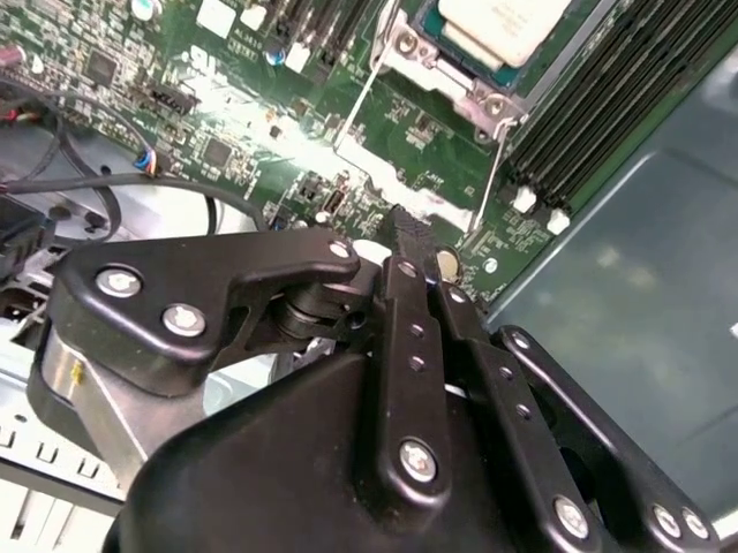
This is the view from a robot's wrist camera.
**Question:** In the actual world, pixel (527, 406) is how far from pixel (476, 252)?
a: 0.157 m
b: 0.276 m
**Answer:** a

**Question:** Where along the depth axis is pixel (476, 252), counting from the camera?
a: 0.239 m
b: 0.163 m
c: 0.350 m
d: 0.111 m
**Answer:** a

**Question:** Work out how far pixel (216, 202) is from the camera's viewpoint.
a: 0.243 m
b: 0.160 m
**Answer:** a

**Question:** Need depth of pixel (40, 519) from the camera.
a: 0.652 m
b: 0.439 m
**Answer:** b

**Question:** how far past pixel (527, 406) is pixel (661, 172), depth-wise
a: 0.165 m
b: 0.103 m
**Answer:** b

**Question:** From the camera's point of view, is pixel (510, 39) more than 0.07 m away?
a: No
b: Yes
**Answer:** b

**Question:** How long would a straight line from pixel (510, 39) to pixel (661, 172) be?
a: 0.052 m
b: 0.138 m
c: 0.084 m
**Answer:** c

